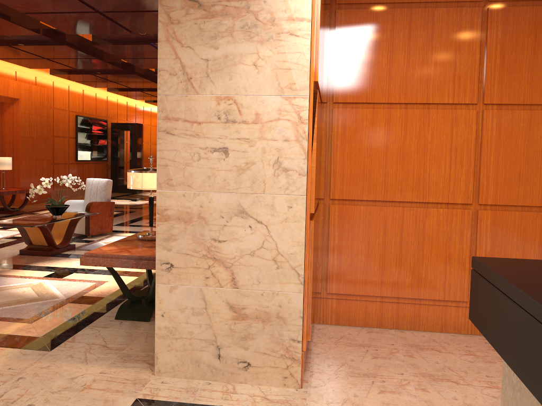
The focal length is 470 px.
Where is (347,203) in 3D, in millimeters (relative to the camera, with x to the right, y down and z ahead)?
(639, 159, 3920)

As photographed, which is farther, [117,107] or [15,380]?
[117,107]

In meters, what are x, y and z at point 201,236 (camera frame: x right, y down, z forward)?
(-0.43, 0.32, 2.92)

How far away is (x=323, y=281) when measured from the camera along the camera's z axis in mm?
3985

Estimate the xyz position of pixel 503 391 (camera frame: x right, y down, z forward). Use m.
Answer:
(0.65, 0.59, 1.32)

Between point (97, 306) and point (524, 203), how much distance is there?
3809 millimetres

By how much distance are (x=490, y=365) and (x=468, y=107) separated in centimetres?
195

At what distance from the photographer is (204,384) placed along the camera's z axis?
2922 mm

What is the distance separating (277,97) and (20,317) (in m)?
2.99

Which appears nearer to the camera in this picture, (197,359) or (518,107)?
(197,359)

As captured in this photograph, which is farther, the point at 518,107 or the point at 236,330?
the point at 518,107

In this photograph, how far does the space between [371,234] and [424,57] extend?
149cm

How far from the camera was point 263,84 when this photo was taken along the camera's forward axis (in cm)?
282

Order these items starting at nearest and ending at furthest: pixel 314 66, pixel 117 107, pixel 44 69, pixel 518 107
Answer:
pixel 314 66
pixel 518 107
pixel 44 69
pixel 117 107

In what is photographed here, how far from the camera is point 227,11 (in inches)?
111

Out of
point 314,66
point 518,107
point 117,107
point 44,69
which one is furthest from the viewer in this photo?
point 117,107

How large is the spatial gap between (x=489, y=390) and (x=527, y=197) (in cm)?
157

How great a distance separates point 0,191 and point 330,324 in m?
8.99

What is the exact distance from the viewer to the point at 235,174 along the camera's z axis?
2.87 m

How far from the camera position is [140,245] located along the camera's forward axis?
423 centimetres

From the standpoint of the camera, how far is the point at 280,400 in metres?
2.75

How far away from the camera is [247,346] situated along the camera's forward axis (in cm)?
292

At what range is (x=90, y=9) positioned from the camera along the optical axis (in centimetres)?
610
